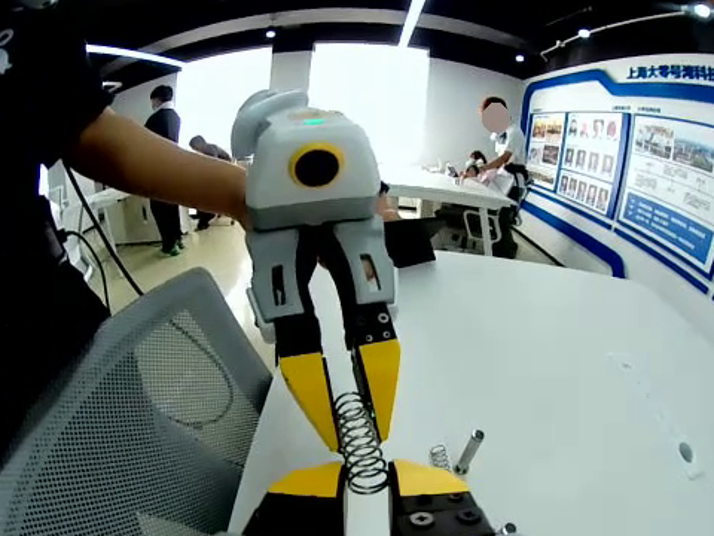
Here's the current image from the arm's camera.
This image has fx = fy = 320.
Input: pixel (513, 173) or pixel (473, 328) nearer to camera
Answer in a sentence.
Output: Pretty sure it's pixel (473, 328).
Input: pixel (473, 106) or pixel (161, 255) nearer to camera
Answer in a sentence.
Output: Pretty sure it's pixel (161, 255).
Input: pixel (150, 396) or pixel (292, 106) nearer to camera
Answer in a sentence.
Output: Pretty sure it's pixel (292, 106).
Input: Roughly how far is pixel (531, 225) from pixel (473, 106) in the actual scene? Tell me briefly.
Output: roughly 1.95m
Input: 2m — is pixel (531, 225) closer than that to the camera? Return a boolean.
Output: false
